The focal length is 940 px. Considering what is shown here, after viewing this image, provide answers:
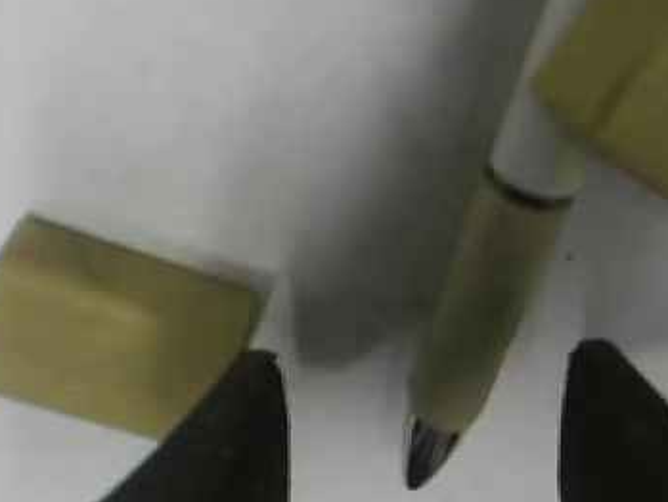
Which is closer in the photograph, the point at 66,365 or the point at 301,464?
the point at 66,365

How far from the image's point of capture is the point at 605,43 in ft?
0.29

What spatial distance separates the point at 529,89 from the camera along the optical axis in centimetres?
10.3

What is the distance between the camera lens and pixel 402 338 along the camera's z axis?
134mm

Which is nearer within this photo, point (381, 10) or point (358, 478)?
point (381, 10)

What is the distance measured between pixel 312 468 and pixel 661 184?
3.04 inches

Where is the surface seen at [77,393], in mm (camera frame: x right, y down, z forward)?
(-33, 19, 130)

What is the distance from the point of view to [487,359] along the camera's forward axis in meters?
0.13

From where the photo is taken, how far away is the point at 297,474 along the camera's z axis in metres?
0.15

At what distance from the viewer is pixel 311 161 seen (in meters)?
0.12

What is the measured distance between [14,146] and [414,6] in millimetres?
53

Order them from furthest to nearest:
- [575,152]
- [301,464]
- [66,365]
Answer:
[301,464] → [66,365] → [575,152]

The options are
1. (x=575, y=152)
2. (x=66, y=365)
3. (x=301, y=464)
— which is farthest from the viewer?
(x=301, y=464)

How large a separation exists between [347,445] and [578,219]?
0.172ft

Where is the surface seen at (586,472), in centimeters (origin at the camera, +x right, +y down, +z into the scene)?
(2.9, 2.5, 10.6)

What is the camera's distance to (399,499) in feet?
0.51

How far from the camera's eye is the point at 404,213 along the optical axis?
12.3 cm

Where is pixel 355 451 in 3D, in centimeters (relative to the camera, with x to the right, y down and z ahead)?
(0.3, 3.1, 14.9)

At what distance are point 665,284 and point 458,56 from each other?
0.04m

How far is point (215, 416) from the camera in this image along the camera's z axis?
0.332 ft
